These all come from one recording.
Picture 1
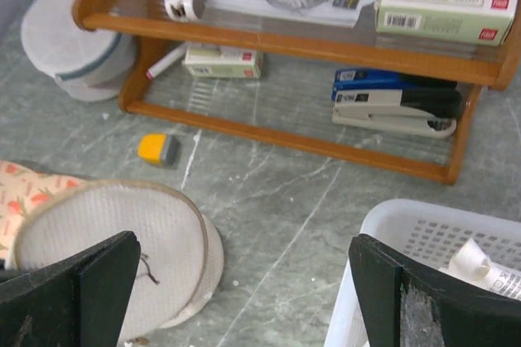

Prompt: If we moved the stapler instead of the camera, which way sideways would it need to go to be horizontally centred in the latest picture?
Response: left

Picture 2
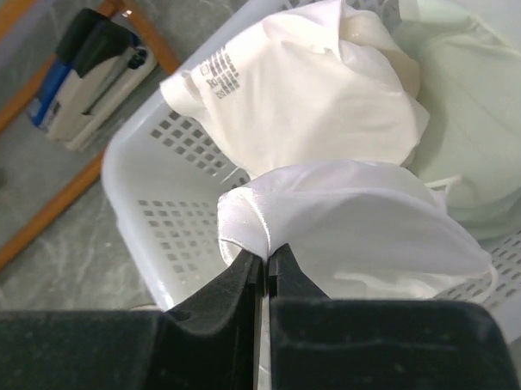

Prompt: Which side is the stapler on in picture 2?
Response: left

